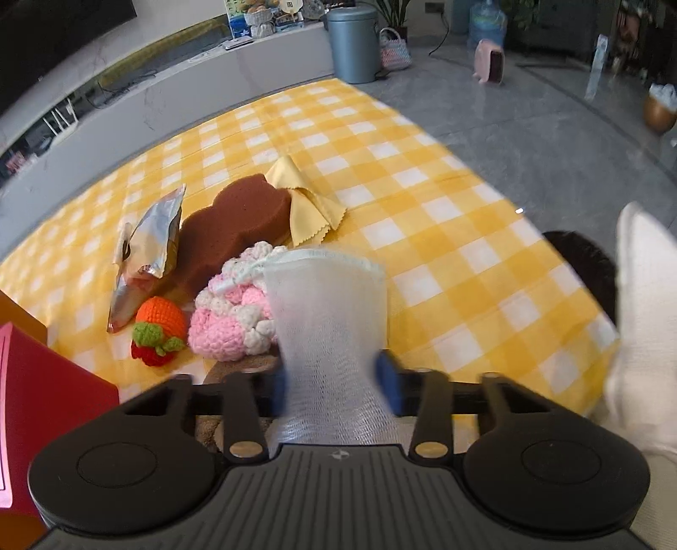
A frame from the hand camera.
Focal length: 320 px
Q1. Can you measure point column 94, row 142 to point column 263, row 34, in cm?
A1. They're about 103.1 centimetres apart.

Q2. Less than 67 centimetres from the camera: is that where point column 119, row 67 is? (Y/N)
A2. N

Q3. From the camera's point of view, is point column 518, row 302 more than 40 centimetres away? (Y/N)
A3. N

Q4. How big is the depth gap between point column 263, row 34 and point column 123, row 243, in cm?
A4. 100.5 centimetres.

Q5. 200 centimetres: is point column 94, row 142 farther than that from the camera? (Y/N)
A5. N

